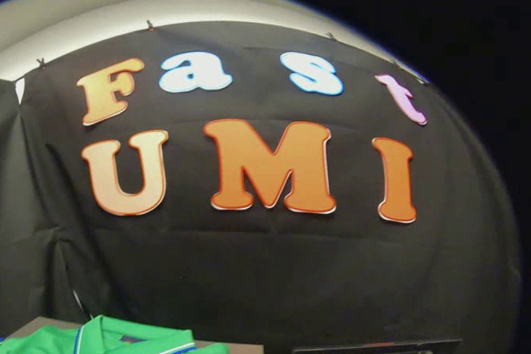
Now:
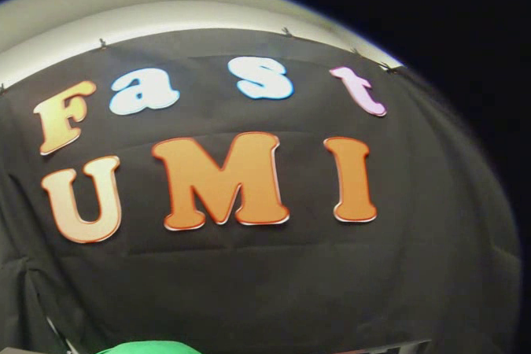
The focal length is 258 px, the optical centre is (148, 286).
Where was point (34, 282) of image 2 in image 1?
[64, 253]
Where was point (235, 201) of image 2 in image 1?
[285, 187]
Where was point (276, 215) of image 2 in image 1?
[324, 204]
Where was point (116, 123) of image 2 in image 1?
[165, 100]
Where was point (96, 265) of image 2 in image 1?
[132, 239]
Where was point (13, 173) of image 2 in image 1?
[51, 143]
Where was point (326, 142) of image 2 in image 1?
[375, 141]
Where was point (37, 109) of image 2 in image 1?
[81, 82]
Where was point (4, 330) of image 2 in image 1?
[28, 300]
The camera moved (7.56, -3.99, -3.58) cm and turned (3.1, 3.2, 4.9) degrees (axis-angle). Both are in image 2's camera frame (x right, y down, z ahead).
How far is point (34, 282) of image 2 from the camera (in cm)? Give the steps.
Same point in image 1: (64, 253)
Lens distortion: too large to triangulate
Depth ≈ 100.7 cm
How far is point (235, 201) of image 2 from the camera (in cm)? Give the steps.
Same point in image 1: (285, 187)
Lens distortion: too large to triangulate
Depth ≈ 69.7 cm
